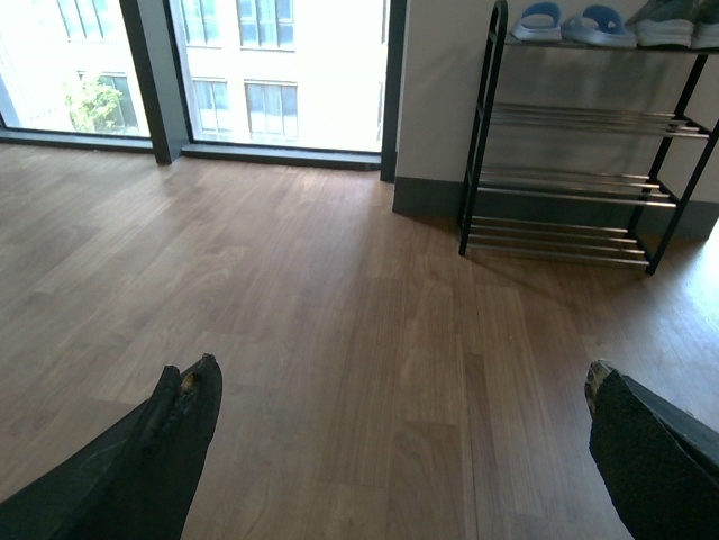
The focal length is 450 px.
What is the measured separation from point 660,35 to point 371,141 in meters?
0.988

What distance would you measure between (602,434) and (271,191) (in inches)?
57.01

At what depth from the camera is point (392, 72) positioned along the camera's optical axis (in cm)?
138.0

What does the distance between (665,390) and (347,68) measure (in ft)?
4.462

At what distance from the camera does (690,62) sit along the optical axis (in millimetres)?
1050

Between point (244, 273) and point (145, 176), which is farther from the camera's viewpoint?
point (145, 176)

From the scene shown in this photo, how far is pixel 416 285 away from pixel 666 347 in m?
0.506

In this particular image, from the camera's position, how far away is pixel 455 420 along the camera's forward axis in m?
0.710

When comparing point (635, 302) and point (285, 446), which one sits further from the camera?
point (635, 302)

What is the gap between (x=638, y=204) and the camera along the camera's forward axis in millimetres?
1170

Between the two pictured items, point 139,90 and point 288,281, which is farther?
point 139,90

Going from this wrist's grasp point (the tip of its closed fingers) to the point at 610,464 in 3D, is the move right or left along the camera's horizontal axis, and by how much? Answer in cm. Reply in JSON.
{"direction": "right", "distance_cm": 4.1}

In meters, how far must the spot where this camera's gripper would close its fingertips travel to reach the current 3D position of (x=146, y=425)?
0.052

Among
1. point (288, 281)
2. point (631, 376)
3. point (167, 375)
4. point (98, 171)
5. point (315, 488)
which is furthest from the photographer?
point (98, 171)

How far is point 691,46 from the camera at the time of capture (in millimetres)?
877

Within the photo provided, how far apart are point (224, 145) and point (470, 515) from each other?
160.8 cm

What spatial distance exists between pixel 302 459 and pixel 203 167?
129.7 cm

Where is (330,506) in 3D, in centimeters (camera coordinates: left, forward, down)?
(3.7, 59.5, 30.6)

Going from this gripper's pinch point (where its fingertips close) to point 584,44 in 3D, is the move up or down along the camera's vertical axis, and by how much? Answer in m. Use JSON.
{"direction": "up", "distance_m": 0.505}

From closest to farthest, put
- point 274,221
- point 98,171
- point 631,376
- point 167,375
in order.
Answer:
point 167,375, point 631,376, point 274,221, point 98,171

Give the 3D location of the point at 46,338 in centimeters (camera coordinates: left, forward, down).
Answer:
(61.0, 86.8, 12.0)

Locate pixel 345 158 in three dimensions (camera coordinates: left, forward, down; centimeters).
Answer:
(5.0, 165.3, -43.6)

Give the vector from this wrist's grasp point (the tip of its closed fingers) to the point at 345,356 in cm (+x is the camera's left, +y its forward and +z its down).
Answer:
(3.4, 72.7, 12.5)

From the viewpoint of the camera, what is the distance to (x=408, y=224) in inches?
50.28

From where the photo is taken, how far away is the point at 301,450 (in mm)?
665

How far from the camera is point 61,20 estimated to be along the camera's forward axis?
1654 mm

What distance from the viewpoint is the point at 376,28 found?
1.496 metres
